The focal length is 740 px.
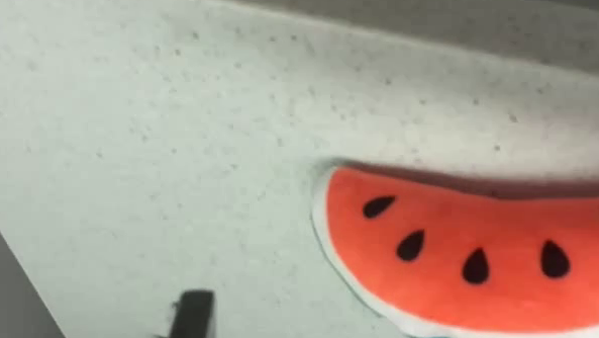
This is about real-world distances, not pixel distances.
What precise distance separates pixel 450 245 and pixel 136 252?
0.215 metres

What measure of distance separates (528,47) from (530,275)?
6.5 centimetres

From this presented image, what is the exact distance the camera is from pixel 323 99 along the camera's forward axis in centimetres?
25.3

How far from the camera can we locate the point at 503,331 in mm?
217

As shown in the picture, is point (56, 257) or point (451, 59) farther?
point (56, 257)

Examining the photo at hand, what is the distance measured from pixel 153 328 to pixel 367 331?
16.9cm

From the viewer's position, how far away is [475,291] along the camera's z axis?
221 mm

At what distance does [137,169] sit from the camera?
1.094ft

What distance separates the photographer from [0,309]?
23.43 inches

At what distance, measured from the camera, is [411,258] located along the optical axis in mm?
234

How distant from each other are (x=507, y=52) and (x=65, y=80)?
180 millimetres

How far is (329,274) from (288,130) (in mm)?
90

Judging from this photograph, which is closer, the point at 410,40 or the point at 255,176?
the point at 410,40

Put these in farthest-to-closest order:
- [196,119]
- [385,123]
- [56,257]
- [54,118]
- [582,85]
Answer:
[56,257] → [54,118] → [196,119] → [385,123] → [582,85]

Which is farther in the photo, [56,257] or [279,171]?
[56,257]

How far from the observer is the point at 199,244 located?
0.362 meters

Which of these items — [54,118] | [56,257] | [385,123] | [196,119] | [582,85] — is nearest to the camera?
[582,85]

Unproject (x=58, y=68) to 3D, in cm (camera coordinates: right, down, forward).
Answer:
(-9.8, -4.1, 30.2)

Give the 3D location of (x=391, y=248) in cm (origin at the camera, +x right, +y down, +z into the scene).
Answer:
(2.9, 2.6, 23.8)

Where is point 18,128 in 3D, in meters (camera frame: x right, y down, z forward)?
(-0.133, -0.019, 0.349)

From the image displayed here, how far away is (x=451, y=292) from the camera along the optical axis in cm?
22.4

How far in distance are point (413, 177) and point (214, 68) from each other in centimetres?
8.0

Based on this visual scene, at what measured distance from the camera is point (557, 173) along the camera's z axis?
0.774 ft
